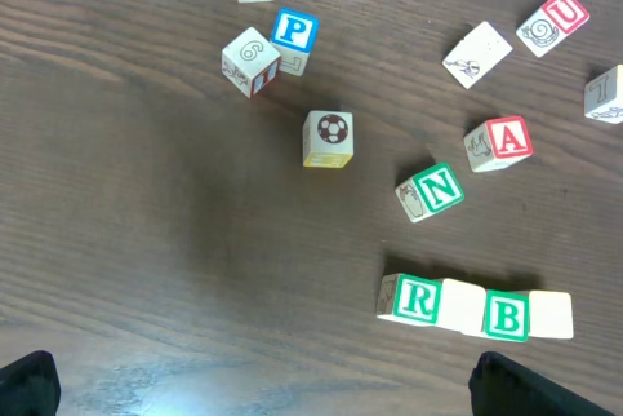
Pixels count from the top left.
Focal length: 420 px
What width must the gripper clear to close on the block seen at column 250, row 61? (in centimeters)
about 3.7 cm

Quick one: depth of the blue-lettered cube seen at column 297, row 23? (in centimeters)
about 29.7 cm

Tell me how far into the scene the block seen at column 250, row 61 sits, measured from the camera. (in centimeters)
about 28.8 cm

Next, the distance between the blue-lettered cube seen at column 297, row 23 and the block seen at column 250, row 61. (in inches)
about 1.8 in

